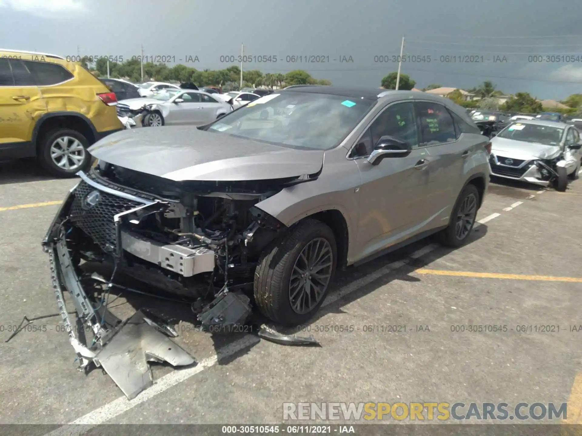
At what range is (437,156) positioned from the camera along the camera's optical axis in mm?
4871

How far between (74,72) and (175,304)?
5558 millimetres

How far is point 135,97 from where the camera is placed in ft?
61.4

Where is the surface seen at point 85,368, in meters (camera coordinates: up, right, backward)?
(-0.97, -1.32, -2.98)

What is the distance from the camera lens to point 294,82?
73.9 metres

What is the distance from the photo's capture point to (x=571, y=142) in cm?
1228

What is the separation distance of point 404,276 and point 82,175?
3.29 m

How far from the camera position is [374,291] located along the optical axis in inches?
179

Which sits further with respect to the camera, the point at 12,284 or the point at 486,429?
the point at 12,284

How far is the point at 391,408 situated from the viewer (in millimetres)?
2973

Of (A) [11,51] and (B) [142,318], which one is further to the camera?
(A) [11,51]

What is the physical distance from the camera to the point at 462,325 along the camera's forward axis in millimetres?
4090

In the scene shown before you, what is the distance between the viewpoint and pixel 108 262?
144 inches

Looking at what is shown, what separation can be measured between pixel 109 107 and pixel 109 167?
184 inches

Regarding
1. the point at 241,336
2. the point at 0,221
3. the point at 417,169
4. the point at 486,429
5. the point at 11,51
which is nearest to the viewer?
the point at 486,429

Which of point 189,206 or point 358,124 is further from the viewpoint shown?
point 358,124

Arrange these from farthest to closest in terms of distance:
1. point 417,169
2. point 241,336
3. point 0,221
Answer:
point 0,221, point 417,169, point 241,336

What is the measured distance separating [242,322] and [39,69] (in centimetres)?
625

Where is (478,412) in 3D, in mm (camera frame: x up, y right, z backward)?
(-1276, 1228, -3025)

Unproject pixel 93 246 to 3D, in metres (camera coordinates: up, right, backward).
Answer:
(-0.24, -1.68, -3.93)

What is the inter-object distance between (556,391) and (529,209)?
21.1ft

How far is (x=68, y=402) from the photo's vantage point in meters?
2.73

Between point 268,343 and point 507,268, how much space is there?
139 inches
